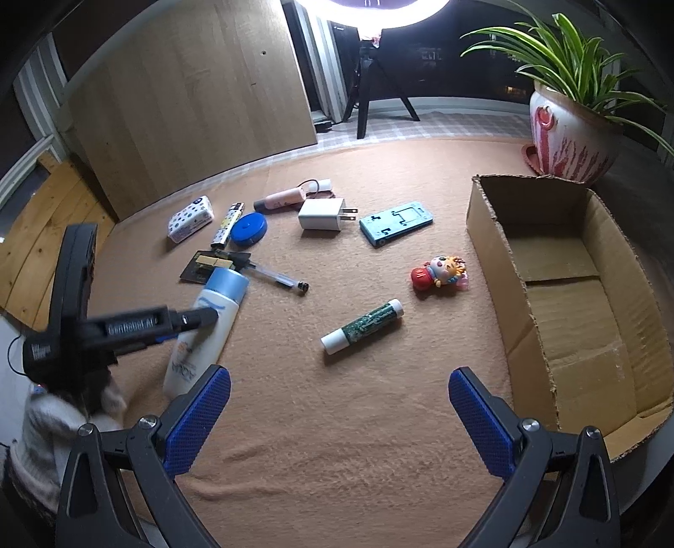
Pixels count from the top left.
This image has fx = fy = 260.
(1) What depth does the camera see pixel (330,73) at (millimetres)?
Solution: 385 mm
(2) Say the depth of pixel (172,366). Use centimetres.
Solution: 20.1 cm
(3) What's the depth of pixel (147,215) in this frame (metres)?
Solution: 0.446 m
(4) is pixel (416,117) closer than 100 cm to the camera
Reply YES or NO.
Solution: YES
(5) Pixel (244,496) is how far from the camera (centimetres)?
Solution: 15.4 cm
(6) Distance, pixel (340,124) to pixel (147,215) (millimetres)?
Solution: 470 mm
